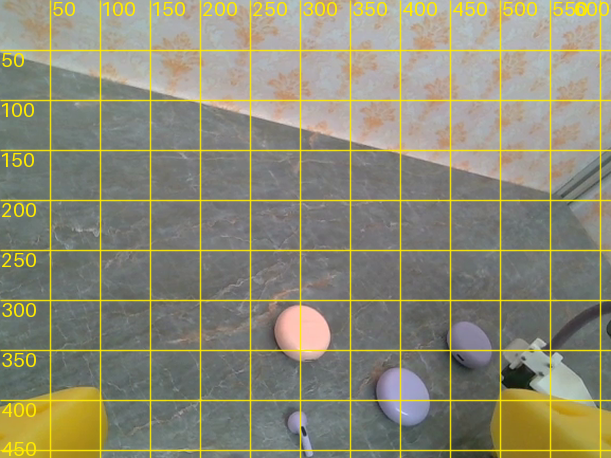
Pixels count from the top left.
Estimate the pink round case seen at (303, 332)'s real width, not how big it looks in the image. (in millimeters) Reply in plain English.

Probably around 49 millimetres.

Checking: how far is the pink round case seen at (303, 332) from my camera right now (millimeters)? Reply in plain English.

About 349 millimetres.

